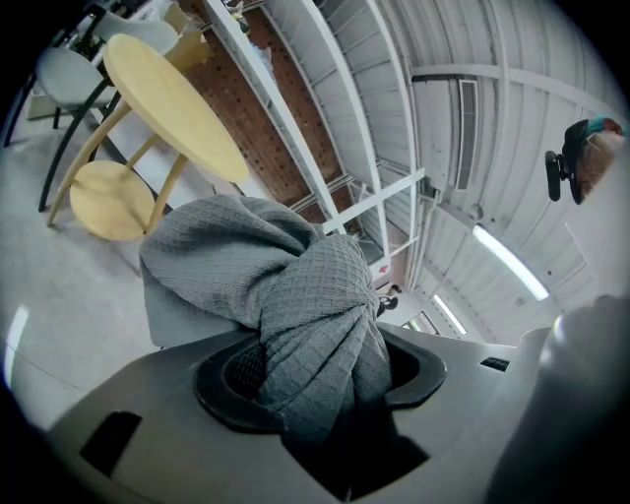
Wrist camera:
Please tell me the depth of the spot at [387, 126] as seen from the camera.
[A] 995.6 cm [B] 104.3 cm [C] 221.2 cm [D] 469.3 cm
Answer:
B
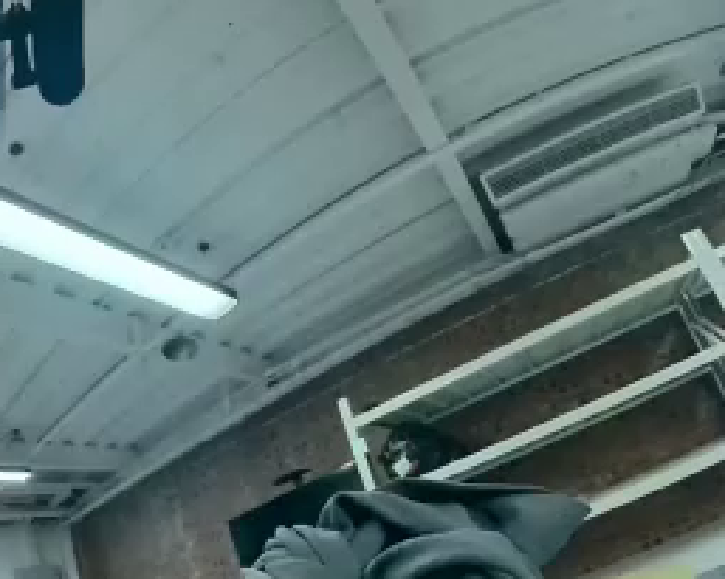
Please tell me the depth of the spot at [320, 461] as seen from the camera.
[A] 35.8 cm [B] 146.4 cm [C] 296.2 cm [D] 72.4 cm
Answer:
C
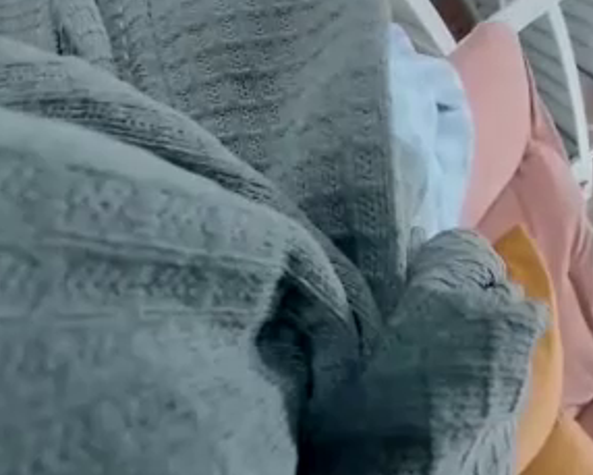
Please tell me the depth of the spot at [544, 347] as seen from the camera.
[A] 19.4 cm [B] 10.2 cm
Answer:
A
